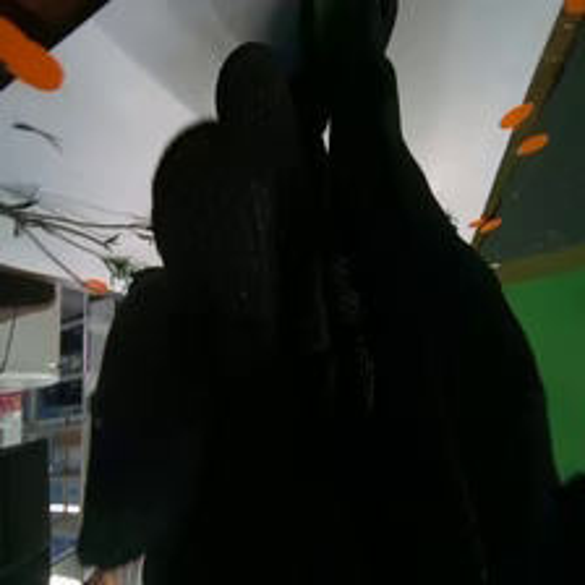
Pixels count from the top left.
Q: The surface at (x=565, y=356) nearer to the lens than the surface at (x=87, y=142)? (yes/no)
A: no
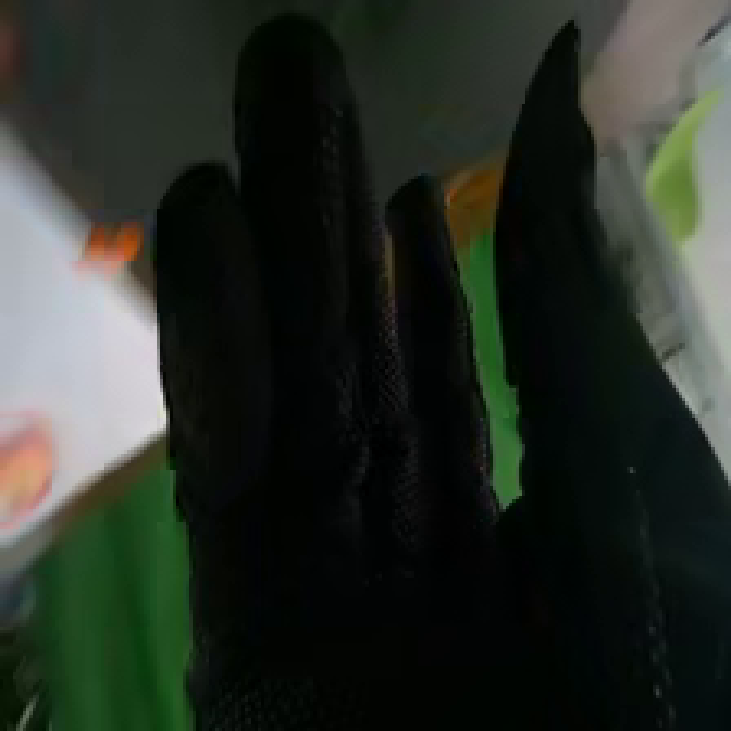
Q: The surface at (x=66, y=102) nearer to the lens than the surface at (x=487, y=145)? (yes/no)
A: yes
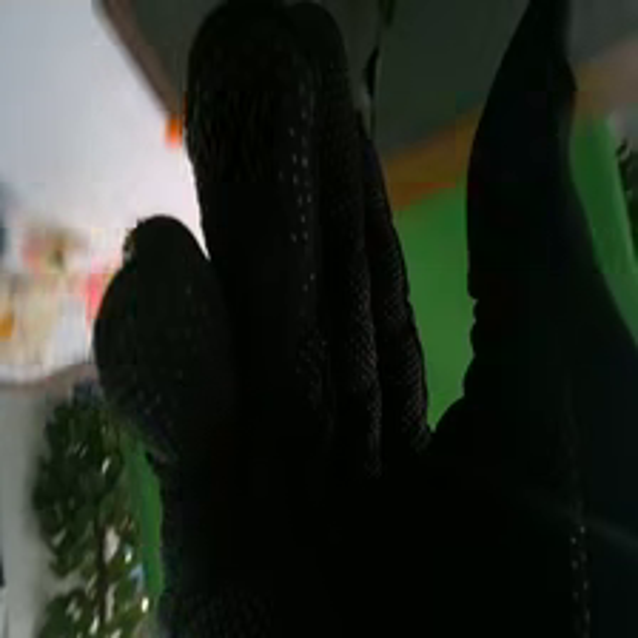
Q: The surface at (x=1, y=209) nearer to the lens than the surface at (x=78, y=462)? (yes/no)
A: yes
